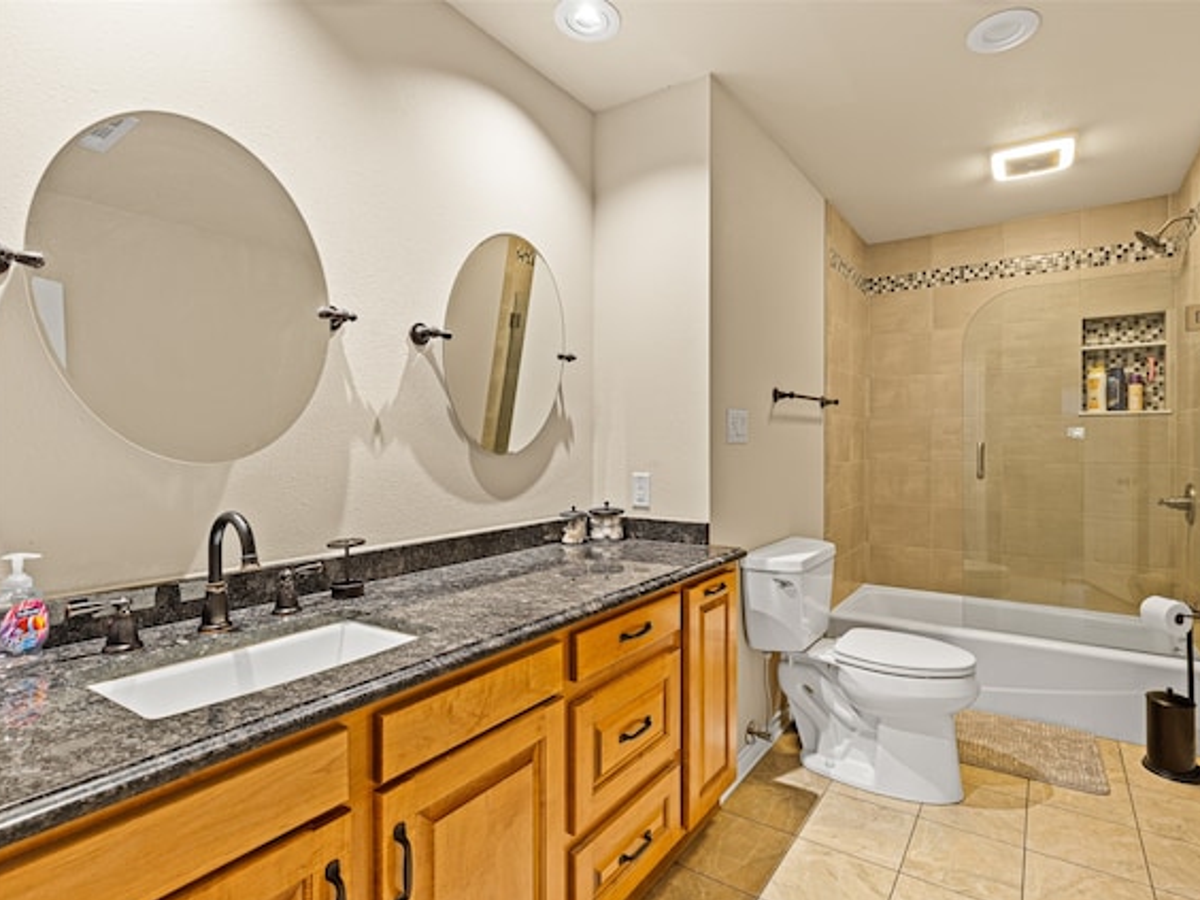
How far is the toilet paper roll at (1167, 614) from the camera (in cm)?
239.5
